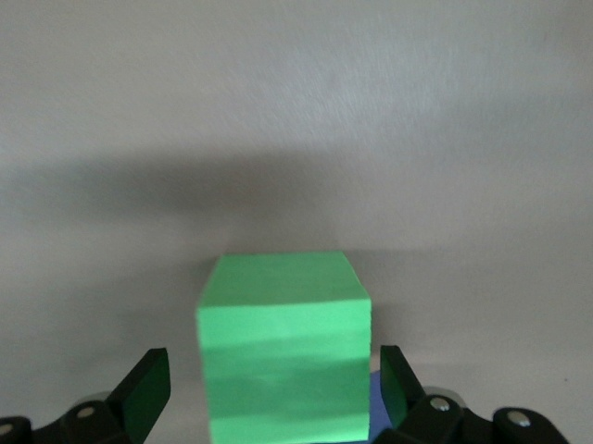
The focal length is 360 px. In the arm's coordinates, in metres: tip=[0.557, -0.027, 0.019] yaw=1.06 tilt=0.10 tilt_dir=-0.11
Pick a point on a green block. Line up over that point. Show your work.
Green block: at (283, 348)
Spot straight below the gripper: (275, 353)
Gap right in the image ≈ 0.004 m
Gap up in the image ≈ 0.026 m
Image right, in the arm's axes = (cos(yaw), sin(yaw)) = (cos(1.06), sin(1.06)) = (0.489, 0.872)
Image up, in the arm's axes = (-sin(yaw), cos(yaw)) = (-0.872, 0.489)
Move = gap right × image right + gap up × image up = 0.004 × (0.489, 0.872) + 0.026 × (-0.872, 0.489) = (-0.021, 0.016) m
Target = tip + move = (0.557, -0.027) + (-0.021, 0.016) = (0.536, -0.011) m
Distance to move = √((-0.021)² + 0.016²) = 0.026 m
Lined up before the move (within 0.02 m)? 0.026 ≥ 0.02, so no
